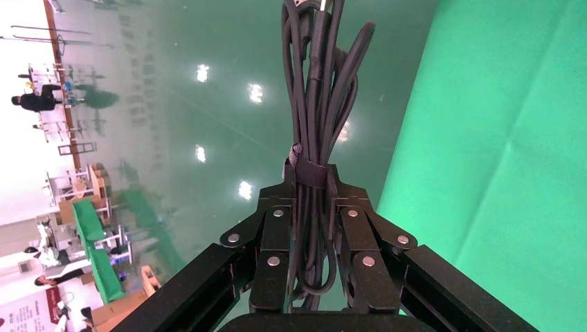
(1) Camera-wise, the point at column 521, row 24 or the point at column 309, row 144, which is closer?
Solution: point at column 309, row 144
(2) distance from camera to the point at column 429, row 200, in millimetres? Roughly is fine. Just the number.
Solution: 383
(3) am i right that the point at column 411, row 290 is further from camera than the point at column 349, row 178
(yes/no)
Solution: no
(4) From the camera, how far is the point at column 550, row 270, in millimetres? Roughly is fine. Just the number.
Solution: 308
(5) camera to the point at column 495, row 34 distance pls
Answer in millimetres. Roughly is fine. Just the number.
Solution: 299
